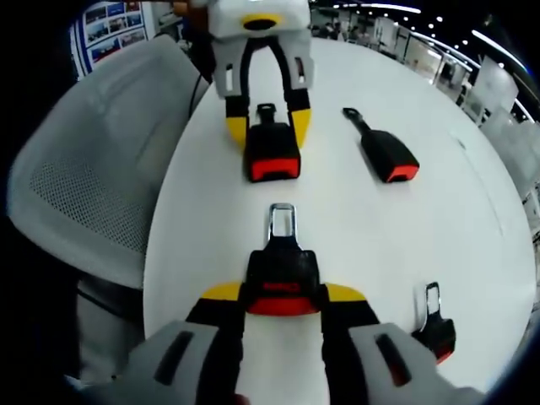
What distance is the surface at (304,110) from the camera at? Answer in a sentence. Answer: The depth of the surface at (304,110) is 15.5 cm.
distance from camera to the surface at (358,253)? Answer in a sentence. Answer: The depth of the surface at (358,253) is 13.4 cm.
Please report the distance between the lens and the surface at (336,242). Answer in a sentence. Answer: The range from the camera to the surface at (336,242) is 14.0 cm.
What's the depth of the surface at (255,299) in this frame? Answer in a sentence. Answer: Measured from the camera, the surface at (255,299) is 10.1 cm away.
At what distance from the camera does the surface at (419,223) appear? Answer in a sentence. Answer: Measured from the camera, the surface at (419,223) is 14.3 cm away.
